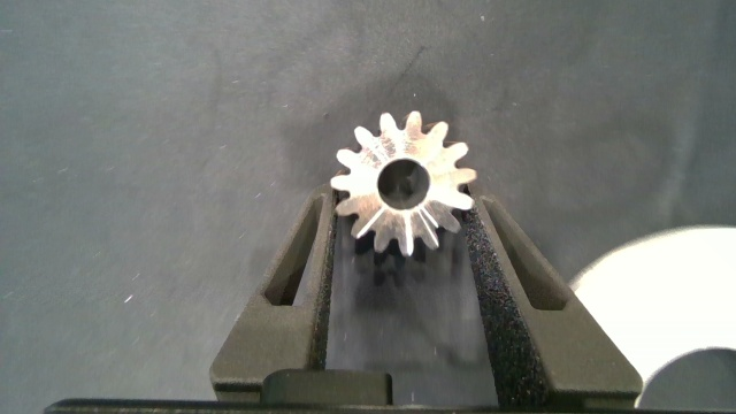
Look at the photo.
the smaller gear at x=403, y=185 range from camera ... 12.6 centimetres.
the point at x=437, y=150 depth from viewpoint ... 11.5 centimetres.
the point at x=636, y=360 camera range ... 13.9 centimetres.
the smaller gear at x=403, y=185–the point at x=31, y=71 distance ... 13.5 centimetres.
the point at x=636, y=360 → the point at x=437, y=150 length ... 11.2 centimetres.
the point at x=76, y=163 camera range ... 13.5 centimetres.
